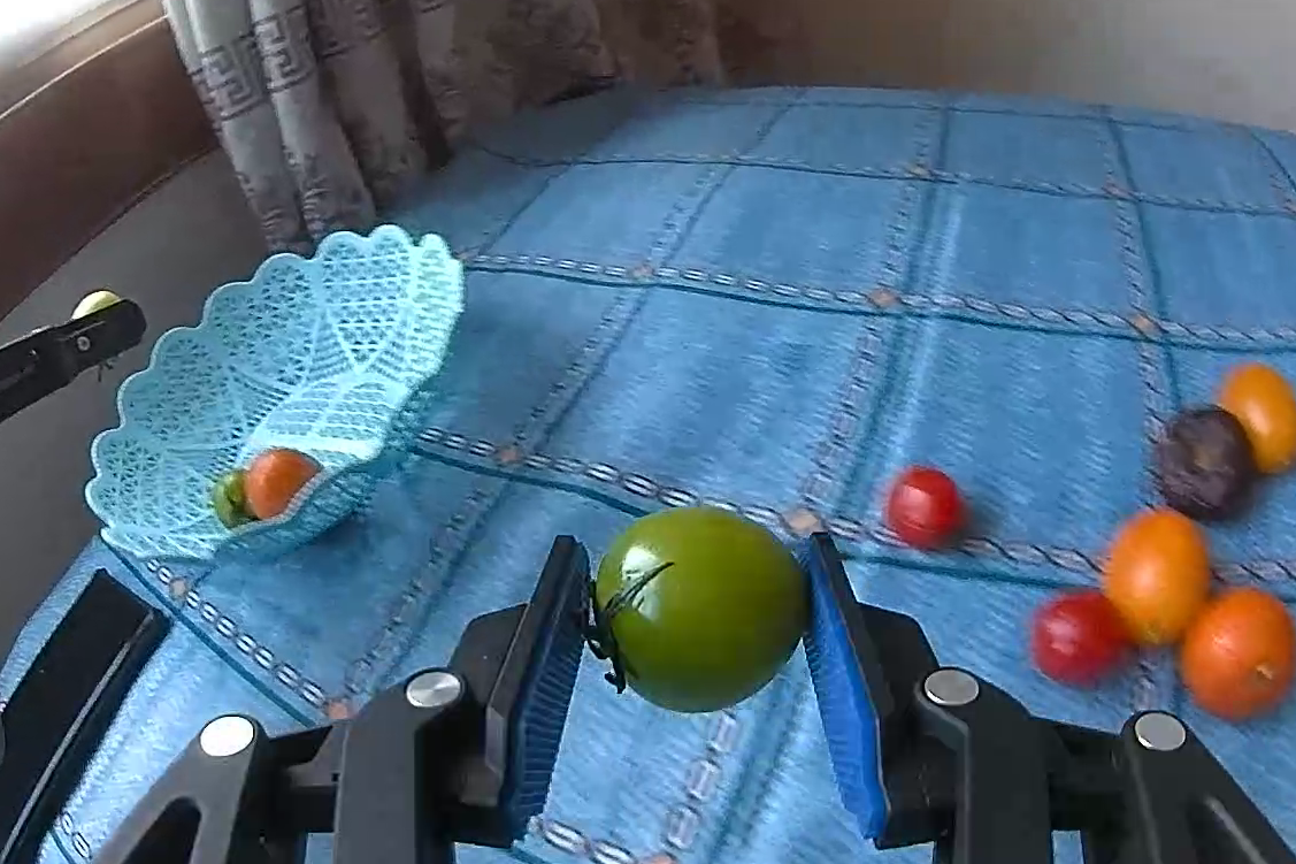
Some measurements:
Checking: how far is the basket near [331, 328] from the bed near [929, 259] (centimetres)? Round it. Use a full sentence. The vector from the basket near [331, 328] to the bed near [929, 259] has a length of 32 cm.
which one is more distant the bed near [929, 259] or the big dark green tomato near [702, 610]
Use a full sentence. Comparing the bed near [929, 259] with the big dark green tomato near [702, 610], the object at greater depth is the bed.
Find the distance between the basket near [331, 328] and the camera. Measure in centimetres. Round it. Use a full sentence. Seen from the camera, the basket near [331, 328] lies at a depth of 36 cm.
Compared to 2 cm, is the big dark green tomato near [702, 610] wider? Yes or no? Yes
